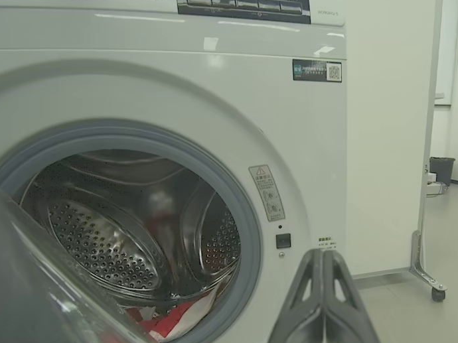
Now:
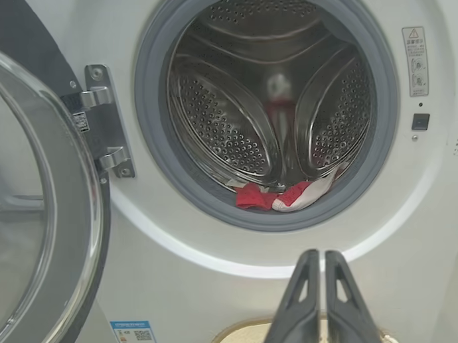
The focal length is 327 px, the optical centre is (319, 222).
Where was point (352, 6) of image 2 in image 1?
[197, 155]
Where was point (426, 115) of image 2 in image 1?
[287, 235]
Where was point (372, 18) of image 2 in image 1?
[219, 162]
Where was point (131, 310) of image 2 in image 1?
out of view
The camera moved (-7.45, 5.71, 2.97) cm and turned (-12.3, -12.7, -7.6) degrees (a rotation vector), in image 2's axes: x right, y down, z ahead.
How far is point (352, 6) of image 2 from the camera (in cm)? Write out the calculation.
Same point in image 1: (197, 155)
Lens distortion: small
Without the rotation = (197, 155) rotated by (12.3, 12.7, 7.6) degrees = (283, 72)
Disparity in x = 283 - 352 = -69 px
Pixels from centre = 283 - 319 = -36 px
Depth = (focal length · move right - pixels from centre · move ahead) / disparity = (327 · (-7.45) - (-36) · 2.97) / (-69) = (-2436.15 - (-106.92)) / (-69) = -2329.23 / (-69) = 33.8 cm
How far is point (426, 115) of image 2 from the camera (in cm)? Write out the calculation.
Same point in image 1: (287, 235)
Lens distortion: small
Without the rotation = (287, 235) rotated by (12.3, 12.7, 7.6) degrees = (363, 164)
Disparity in x = 363 - 426 = -63 px
Pixels from centre = 363 - 319 = 44 px
Depth = (focal length · move right - pixels from centre · move ahead) / disparity = (327 · (-7.45) - 44 · 2.97) / (-63) = (-2436.15 - 130.68) / (-63) = -2566.83 / (-63) = 40.7 cm
